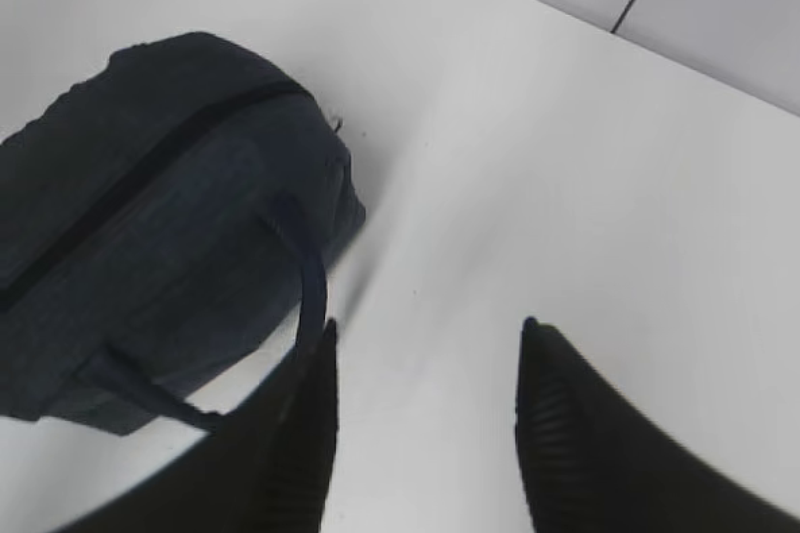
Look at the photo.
Estimate how much forward motion is left before the fingertips come level with the lunch bag at [147, 201]. Report lengths in cm.
Answer:
19.8 centimeters
In this wrist-cam shot, is the lunch bag at [147, 201] right of the fingers?
Answer:
no
